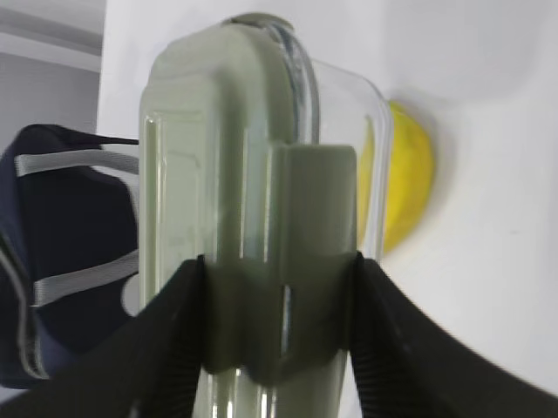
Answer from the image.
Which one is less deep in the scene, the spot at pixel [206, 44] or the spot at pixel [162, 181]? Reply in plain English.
Going with the spot at pixel [206, 44].
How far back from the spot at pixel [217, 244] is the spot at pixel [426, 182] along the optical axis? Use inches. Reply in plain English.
8in behind.
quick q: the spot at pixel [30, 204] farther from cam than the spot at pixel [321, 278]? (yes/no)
Yes
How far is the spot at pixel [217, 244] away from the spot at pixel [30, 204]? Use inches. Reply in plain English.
Estimated: 12in.
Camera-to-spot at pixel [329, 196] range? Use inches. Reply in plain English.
Around 4in.
